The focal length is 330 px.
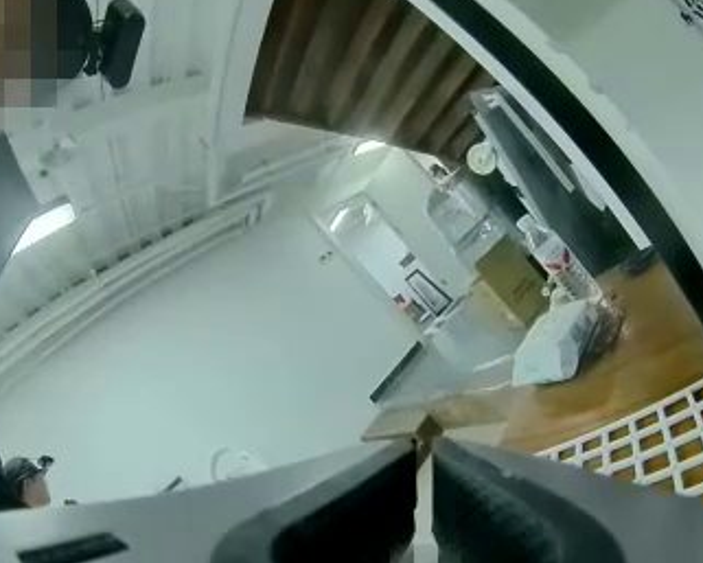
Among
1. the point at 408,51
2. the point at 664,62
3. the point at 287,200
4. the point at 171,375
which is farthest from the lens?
the point at 287,200

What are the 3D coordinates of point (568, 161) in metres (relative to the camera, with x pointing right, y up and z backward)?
(0.831, 0.485, -1.078)

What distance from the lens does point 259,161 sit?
9.621 feet

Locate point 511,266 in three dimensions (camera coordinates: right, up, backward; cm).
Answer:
(96.5, 9.6, -185.4)

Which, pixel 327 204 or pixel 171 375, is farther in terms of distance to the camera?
pixel 327 204

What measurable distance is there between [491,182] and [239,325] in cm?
245.9

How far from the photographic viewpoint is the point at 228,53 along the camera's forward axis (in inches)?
67.52

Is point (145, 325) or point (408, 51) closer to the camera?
point (408, 51)

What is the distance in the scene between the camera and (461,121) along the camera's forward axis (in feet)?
9.02

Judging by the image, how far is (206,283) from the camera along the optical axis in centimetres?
309.8

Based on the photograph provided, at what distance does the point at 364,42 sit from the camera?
2038 millimetres

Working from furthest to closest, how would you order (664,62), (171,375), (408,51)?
(171,375) > (408,51) > (664,62)

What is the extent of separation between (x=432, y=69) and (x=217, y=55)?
153.0cm

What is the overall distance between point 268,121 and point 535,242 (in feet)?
8.23

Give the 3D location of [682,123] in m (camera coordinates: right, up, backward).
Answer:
(0.348, 0.179, -0.229)

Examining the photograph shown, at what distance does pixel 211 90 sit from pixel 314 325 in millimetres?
2189

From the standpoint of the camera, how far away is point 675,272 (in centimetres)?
16.9

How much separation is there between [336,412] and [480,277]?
190.0cm

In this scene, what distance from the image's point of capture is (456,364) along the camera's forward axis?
227.1 centimetres

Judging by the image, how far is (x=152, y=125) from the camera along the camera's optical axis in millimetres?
2040

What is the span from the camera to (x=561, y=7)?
252 millimetres

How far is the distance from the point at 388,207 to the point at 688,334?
4.07 meters

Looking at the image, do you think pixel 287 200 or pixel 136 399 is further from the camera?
pixel 287 200
